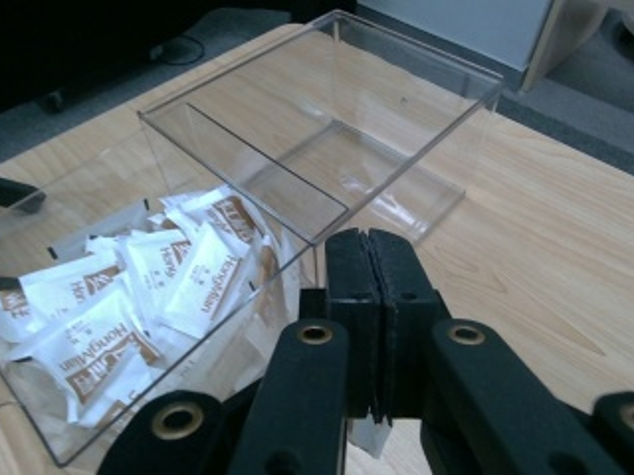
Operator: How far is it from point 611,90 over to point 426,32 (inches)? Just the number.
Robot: 26
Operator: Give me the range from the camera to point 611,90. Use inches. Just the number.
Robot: 57
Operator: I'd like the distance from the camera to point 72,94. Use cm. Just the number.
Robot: 147
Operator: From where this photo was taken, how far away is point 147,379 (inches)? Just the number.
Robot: 8
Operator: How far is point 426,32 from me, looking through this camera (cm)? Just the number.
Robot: 158
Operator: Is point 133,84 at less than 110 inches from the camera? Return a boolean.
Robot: True
